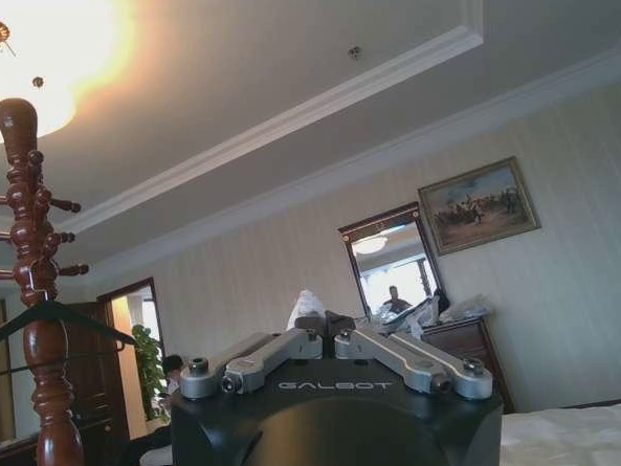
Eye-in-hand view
Of the red-brown coat stand at (34,258) and pixel (180,51), the camera is farther from pixel (180,51).
Pixel (236,266) sits 4.31 m from the camera.
The estimated depth of pixel (394,81) from the camera is 2.79 m.
Checking pixel (237,117) against pixel (169,316), the farther from the camera turns out to be pixel (169,316).
Seen from the camera, pixel (457,182) lies at a depth of 3.51 m.
The distance between the lens and pixel (504,223) is 3.33 m.
